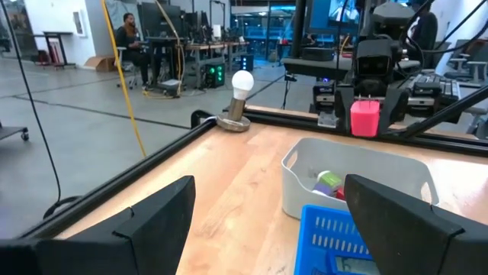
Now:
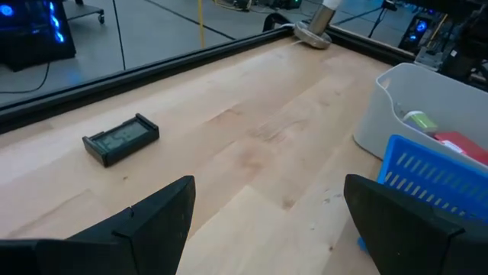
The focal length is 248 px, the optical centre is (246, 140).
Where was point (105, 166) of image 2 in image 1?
out of view
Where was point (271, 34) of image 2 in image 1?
[198, 130]
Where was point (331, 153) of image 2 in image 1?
[267, 230]
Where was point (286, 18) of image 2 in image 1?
[208, 113]
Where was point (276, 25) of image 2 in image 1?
[201, 120]
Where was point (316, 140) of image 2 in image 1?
[252, 222]
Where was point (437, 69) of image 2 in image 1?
[335, 126]
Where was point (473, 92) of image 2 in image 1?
[354, 148]
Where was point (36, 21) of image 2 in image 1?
out of view
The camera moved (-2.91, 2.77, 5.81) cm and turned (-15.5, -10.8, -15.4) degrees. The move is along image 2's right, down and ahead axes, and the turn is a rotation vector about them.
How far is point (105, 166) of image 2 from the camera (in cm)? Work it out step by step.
In image 1: out of view, so can't triangulate
Depth by eye ~ 22.8 cm
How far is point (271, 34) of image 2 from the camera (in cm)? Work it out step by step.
In image 1: (198, 130)
Lens distortion: small
Corrected for the turn = (198, 130) rotated by (15.5, 10.8, 15.4) degrees = (258, 55)
Parallax in y = 55 - 34 = 21 px
Pixels from centre = 55 - 140 = -85 px
Depth = (focal length * move down - pixels from centre * move ahead) / parallax = (248 * 2.77 - (-85) * 5.81) / 21 = (686.96 - (-493.85)) / 21 = 1180.81 / 21 = 56.2 cm
